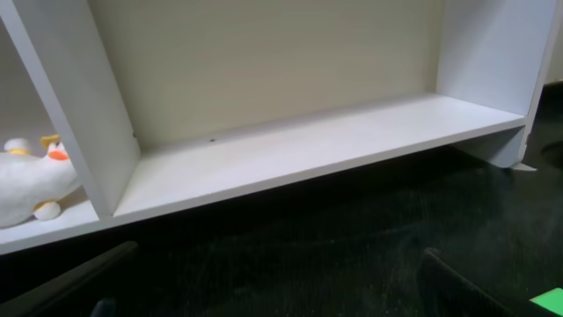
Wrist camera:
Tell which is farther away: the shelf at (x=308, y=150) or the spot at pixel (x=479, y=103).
spot at pixel (x=479, y=103)

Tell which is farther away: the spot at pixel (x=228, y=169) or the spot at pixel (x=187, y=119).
spot at pixel (x=187, y=119)

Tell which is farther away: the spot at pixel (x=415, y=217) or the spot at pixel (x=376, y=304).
spot at pixel (x=415, y=217)

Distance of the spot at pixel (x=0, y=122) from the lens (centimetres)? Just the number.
40.5

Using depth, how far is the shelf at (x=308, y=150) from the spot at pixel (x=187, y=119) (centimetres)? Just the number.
21.4

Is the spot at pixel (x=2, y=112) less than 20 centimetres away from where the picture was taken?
No.

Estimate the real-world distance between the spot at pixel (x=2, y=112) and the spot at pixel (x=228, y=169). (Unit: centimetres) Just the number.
33.8

